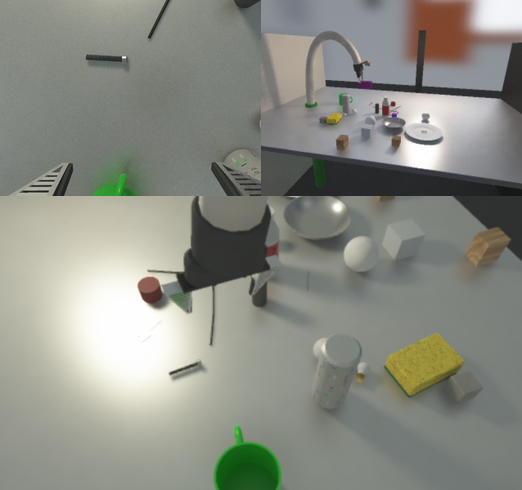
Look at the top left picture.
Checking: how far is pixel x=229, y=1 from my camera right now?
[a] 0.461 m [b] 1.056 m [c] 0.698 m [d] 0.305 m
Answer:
[d] 0.305 m
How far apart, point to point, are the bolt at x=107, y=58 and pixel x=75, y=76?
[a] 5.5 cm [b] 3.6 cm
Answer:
[a] 5.5 cm
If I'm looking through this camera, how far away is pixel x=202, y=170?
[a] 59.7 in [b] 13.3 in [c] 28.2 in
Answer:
[b] 13.3 in
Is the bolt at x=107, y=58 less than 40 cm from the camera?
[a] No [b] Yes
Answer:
[b] Yes
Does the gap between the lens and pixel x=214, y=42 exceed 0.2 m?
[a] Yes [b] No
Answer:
[a] Yes
